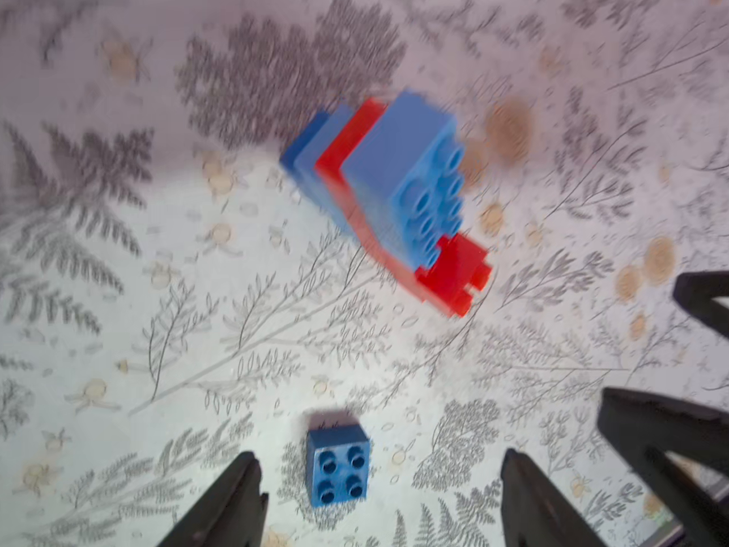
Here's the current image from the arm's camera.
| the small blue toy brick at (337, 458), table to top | 2 cm. |
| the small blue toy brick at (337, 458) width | 3 cm. |
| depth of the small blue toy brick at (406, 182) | 12 cm. |
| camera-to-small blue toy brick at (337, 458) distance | 20 cm. |
